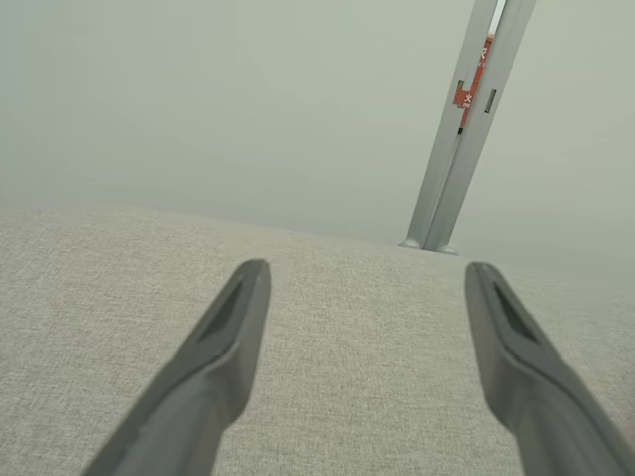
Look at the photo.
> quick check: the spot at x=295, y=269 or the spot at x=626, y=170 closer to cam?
the spot at x=295, y=269
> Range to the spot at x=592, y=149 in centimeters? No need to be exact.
around 74 cm
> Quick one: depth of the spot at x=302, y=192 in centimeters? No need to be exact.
around 77 cm
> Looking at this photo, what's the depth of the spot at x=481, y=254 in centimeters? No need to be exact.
around 82 cm
